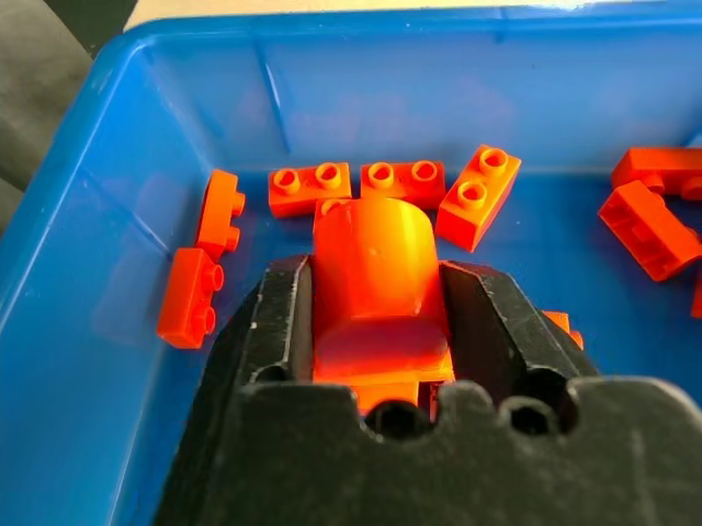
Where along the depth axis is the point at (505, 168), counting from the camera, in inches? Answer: 6 in
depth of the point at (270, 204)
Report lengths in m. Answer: 0.18 m
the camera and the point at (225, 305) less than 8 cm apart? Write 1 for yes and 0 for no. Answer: 0
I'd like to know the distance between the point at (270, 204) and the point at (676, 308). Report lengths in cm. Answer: 16 cm
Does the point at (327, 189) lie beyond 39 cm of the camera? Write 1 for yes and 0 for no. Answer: 0
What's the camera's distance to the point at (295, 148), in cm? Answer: 19 cm
